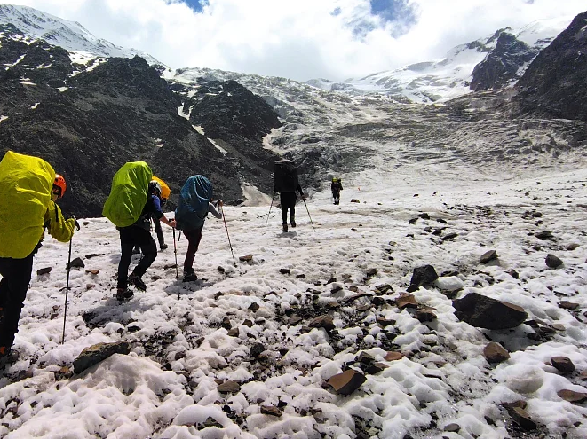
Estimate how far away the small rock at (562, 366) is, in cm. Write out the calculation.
Endpoints: (552, 356), (572, 373)
Actual size ≈ 31.9 cm
Apparent size = √((572 − 552)² + (373 − 356)²) = 26 px
Focal length ≈ 360 px
Depth = focal length × actual size / apparent size = 360 × 31.9 / 26 = 441.7 cm
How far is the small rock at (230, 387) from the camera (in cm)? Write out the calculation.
Endpoints: (217, 387), (240, 387)
Actual size ≈ 30.2 cm
Apparent size = 240 − 217 = 23 px
Depth = focal length × actual size / apparent size = 360 × 30.2 / 23 = 472.7 cm
